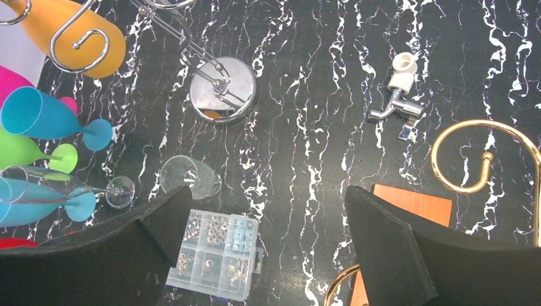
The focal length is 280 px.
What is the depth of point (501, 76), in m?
0.475
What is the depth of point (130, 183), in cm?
57.9
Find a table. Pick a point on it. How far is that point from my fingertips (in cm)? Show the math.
Where the fingertips would meet: at (267, 191), depth ≈ 14.9 cm
Table: at (268, 191), depth ≈ 51.9 cm
Ahead = object depth - fingertip depth = 51.9 - 14.9 = 37.0 cm
Right of the fingertips ≈ -0.3 cm
Down from the fingertips ≈ 4.8 cm
Total distance = √(ahead² + right² + down²) = √(37.0² + (-0.3)² + 4.8²) = 37.3 cm
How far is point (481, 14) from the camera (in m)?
0.501
